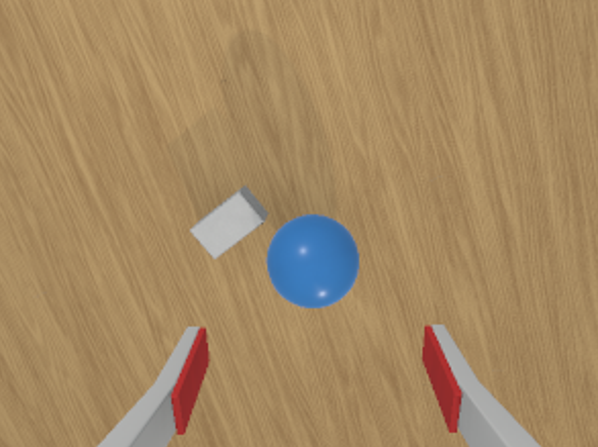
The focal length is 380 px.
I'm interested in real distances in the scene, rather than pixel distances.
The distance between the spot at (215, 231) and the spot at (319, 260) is 3.3in.
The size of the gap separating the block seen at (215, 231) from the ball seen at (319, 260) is 0.5in.
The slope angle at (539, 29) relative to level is 0°.
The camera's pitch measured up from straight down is 17°.
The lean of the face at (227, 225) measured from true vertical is 90°.
